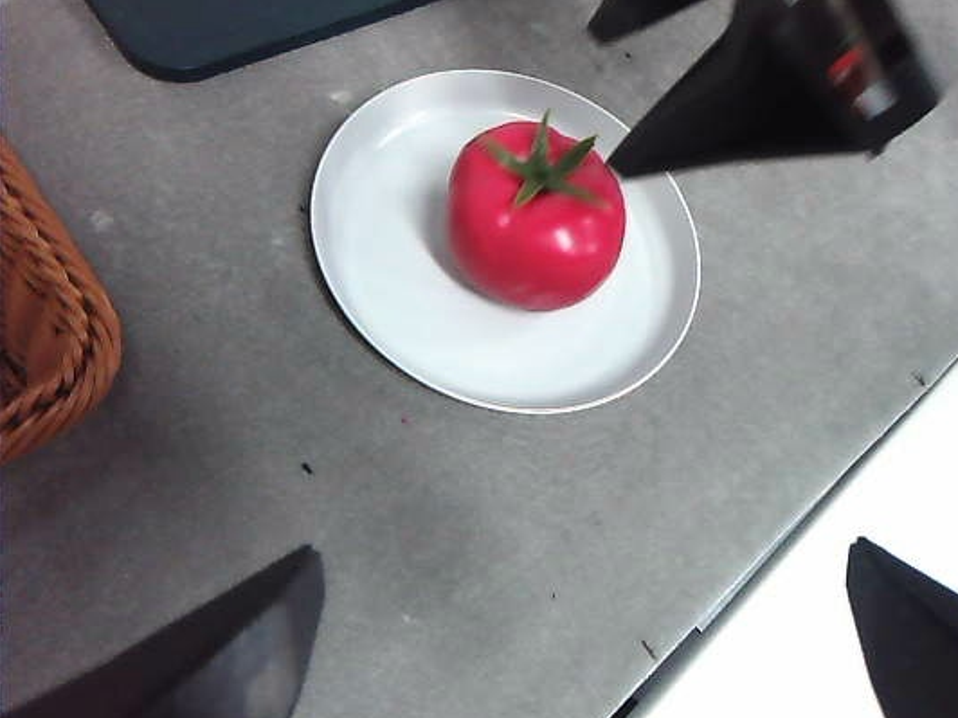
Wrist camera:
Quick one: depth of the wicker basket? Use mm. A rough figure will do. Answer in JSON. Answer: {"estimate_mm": 271}
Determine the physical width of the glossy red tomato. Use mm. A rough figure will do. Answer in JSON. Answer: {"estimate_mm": 77}
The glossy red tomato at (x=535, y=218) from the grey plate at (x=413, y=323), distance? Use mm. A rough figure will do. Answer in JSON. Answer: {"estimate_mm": 73}
